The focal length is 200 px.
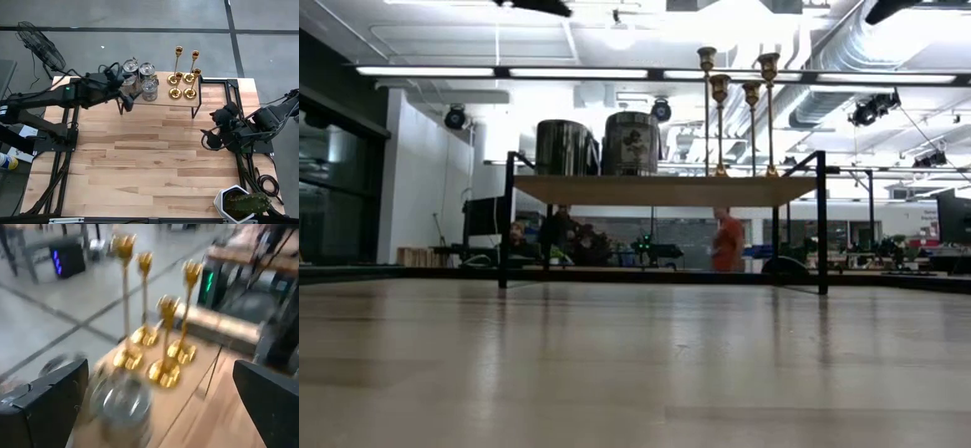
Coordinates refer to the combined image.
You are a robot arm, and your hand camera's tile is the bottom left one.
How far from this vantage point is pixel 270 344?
68.7 centimetres

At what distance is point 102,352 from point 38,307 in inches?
49.27

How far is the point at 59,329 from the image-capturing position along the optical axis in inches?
81.34

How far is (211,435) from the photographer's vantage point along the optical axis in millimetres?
470

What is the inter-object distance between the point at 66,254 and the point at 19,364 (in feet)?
6.251

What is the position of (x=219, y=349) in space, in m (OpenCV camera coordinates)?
(0.247, 0.048, 0.723)

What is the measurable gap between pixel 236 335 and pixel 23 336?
1.967m

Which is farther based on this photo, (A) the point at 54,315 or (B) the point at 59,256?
(B) the point at 59,256

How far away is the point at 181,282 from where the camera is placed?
9.943 feet

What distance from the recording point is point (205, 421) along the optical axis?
1.641 feet

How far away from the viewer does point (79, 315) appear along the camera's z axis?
88.80 inches

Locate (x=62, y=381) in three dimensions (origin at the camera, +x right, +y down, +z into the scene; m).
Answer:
(-0.035, 0.018, 0.079)

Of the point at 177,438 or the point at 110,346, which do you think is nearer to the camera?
the point at 177,438

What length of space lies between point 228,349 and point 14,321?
2315mm

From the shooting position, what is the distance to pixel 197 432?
47.6cm

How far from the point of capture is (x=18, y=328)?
207.4cm

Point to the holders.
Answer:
(164,373)
